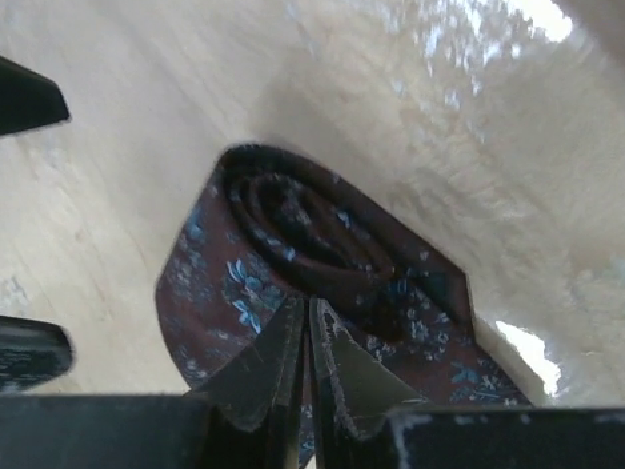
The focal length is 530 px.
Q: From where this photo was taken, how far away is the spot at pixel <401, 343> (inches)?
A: around 7.3 in
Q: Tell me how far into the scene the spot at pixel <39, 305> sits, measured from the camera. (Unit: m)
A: around 0.324 m
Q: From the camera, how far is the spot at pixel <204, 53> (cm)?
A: around 22.8 cm
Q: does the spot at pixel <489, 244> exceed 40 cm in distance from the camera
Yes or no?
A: no
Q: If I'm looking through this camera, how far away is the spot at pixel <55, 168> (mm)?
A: around 292 mm
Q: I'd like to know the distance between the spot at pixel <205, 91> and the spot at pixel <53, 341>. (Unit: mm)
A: around 153 mm
